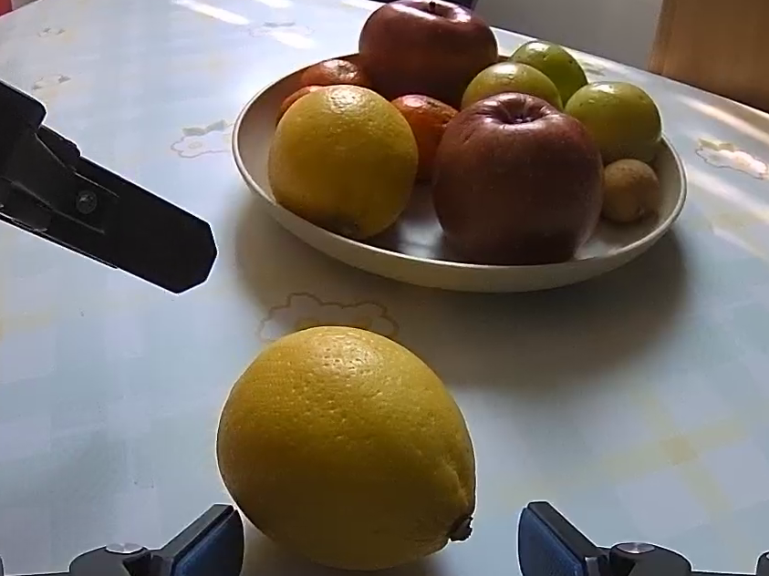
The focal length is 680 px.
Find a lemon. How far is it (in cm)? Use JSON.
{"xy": [344, 444], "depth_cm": 12.1}
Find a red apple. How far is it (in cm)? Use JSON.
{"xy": [515, 177], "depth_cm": 21.7}
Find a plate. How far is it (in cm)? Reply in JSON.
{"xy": [424, 263], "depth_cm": 21.9}
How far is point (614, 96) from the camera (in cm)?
27.6
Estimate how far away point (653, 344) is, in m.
0.235
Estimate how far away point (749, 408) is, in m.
0.213
